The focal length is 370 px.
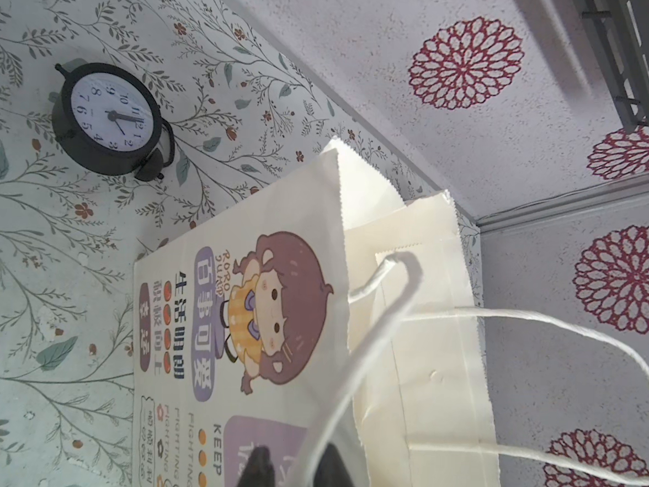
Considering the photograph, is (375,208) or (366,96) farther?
(366,96)

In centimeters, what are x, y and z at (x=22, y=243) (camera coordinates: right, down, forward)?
(-24.9, 0.0, 28.8)

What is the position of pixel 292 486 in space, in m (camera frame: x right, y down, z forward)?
(-0.007, 0.050, 0.079)

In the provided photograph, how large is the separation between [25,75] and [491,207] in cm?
94.7

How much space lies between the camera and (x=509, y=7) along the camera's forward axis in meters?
0.538

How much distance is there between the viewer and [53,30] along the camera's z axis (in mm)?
340

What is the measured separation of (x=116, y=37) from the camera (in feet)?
1.261

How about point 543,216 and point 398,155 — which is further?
point 543,216

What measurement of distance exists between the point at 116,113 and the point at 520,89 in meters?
0.625

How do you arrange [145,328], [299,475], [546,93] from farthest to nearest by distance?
[546,93] > [145,328] > [299,475]

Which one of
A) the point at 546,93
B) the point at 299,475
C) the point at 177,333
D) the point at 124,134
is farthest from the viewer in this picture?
the point at 546,93

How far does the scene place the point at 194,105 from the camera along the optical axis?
1.431 ft

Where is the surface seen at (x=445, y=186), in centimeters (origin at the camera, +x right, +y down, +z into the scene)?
(28.5, -12.5, 91.3)

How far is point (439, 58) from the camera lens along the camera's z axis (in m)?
0.618

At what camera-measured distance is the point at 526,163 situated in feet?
2.669

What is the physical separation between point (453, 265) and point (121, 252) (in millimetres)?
295

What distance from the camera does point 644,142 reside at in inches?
28.63

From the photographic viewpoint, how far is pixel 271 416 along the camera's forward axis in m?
0.125

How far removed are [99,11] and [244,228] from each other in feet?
1.199

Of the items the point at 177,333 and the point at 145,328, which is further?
the point at 145,328

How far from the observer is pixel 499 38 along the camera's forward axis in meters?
0.578

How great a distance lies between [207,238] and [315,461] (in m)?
0.137

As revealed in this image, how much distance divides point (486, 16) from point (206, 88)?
0.406 m
